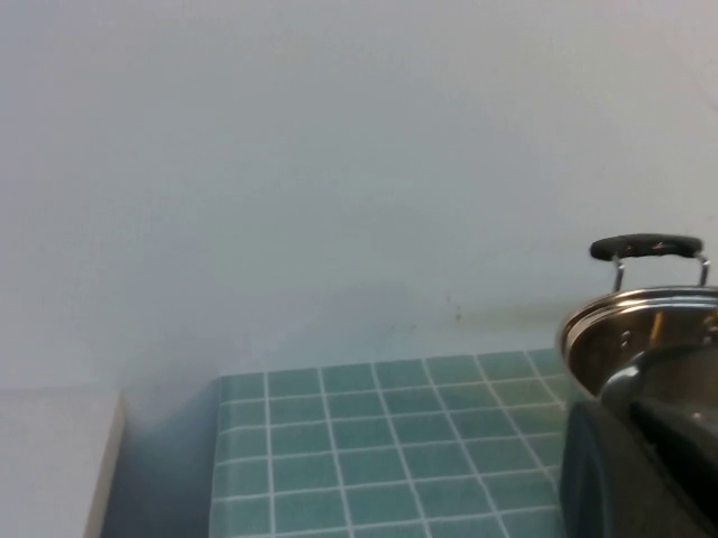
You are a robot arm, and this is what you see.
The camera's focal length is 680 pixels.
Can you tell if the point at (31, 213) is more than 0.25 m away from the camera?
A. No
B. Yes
B
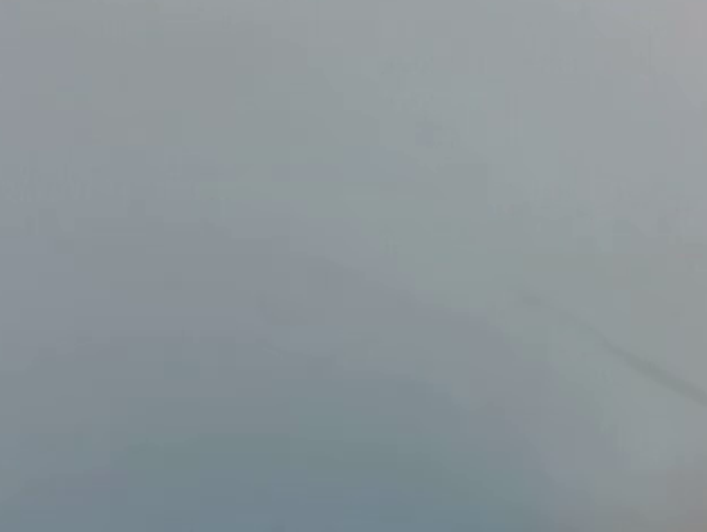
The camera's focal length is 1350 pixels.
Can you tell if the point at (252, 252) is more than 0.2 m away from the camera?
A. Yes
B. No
A
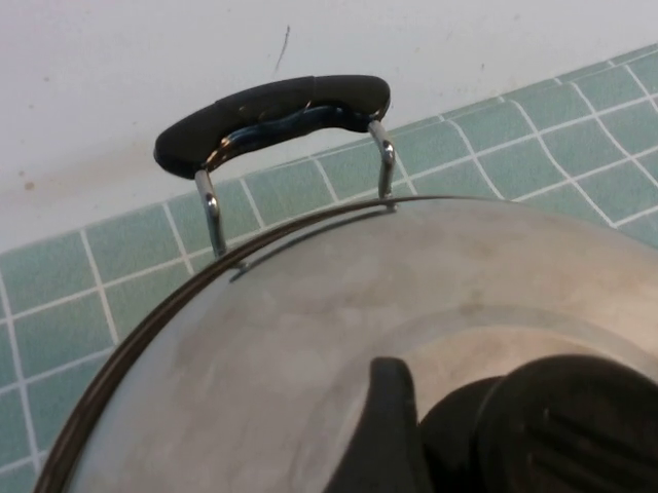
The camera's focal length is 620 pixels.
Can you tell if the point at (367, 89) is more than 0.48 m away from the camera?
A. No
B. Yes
A
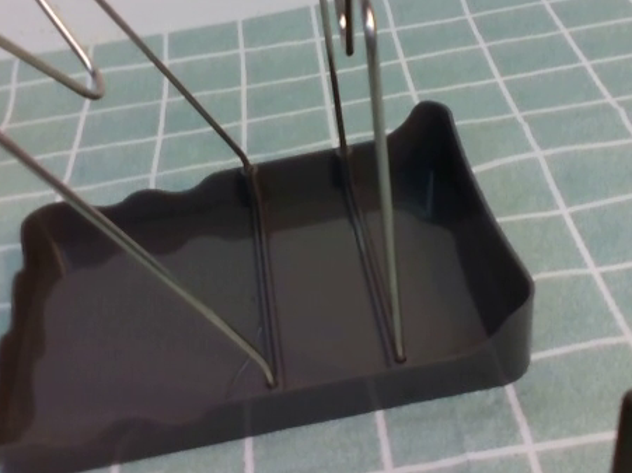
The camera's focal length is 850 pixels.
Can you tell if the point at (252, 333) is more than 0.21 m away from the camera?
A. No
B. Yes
B
